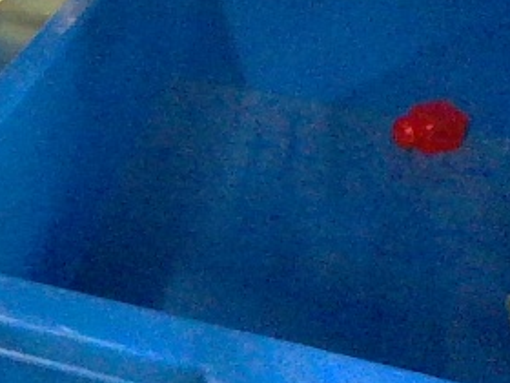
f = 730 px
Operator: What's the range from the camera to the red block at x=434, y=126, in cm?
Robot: 61.1cm
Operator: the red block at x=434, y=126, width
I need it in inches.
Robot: 2.5in
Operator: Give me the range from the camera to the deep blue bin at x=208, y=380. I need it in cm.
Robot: 19.4cm
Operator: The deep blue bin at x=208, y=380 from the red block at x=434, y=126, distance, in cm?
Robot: 47.7cm
